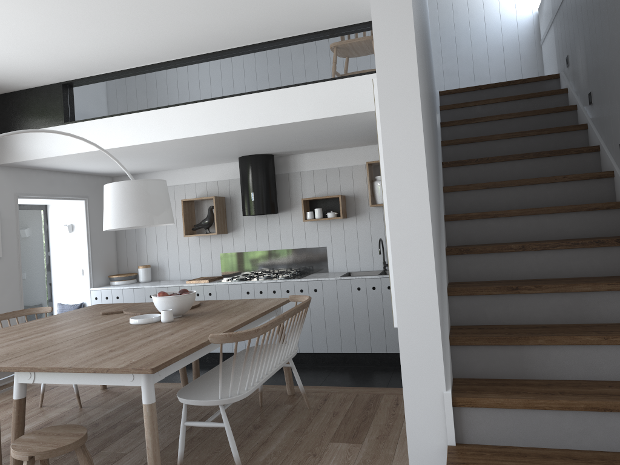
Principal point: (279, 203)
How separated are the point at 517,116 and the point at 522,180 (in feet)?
3.24

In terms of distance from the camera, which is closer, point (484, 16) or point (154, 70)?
point (154, 70)

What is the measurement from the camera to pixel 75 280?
6.59 meters

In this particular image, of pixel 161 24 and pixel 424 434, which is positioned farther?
pixel 161 24

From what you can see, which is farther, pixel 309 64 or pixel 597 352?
pixel 309 64

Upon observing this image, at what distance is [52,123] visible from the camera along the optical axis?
5080mm

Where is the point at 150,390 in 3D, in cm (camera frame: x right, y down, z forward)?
(-58, 85, 244)

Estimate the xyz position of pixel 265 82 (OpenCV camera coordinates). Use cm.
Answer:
(-12, -102, 447)

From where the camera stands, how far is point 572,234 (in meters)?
3.07

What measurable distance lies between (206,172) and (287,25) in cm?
293

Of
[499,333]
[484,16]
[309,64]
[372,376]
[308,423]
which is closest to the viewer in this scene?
[499,333]

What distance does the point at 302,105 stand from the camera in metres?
4.28

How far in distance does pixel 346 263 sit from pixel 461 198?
268 cm

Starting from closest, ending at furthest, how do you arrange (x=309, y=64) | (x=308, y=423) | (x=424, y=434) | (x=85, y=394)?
(x=424, y=434) < (x=308, y=423) < (x=309, y=64) < (x=85, y=394)

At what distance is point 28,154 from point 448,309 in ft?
13.8

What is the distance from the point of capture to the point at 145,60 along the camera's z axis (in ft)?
15.1

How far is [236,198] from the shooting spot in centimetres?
652

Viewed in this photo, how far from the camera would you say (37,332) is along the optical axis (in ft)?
11.7

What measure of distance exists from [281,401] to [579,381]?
89.9 inches

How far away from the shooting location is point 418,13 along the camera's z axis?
9.16ft

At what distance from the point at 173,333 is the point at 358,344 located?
2788 mm

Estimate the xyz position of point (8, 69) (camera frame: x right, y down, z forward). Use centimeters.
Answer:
(-232, -115, 457)

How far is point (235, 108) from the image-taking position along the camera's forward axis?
4.47 m
